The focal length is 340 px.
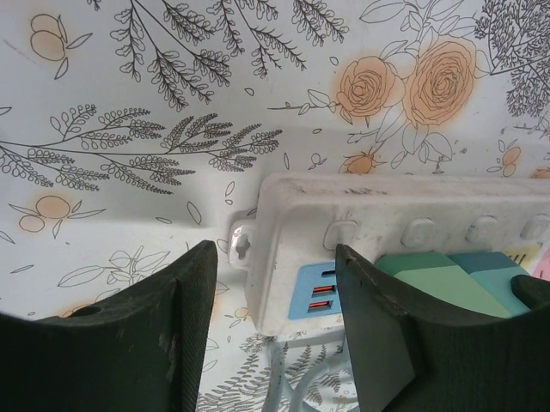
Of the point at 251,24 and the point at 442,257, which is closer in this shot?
the point at 251,24

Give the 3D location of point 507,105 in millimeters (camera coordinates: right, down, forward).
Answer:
(127, -55, 179)

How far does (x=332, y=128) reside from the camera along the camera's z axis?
0.506ft

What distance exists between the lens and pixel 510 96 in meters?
0.177

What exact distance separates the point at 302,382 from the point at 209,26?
0.666 feet

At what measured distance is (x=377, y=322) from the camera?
0.086 metres

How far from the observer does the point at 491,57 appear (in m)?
0.162

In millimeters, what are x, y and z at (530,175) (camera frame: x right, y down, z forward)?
(166, -20, 214)

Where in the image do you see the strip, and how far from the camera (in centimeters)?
(387, 205), 14.6 centimeters

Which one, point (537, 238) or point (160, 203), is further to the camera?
point (537, 238)

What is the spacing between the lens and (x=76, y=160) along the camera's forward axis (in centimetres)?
12.8

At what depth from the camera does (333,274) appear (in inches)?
6.22

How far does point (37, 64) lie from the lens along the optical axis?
0.110m

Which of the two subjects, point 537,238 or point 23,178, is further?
point 537,238

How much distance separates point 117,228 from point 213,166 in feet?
0.165

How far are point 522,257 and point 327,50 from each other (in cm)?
17.0

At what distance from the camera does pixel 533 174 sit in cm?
21.5

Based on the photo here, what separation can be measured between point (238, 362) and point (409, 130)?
6.81 inches
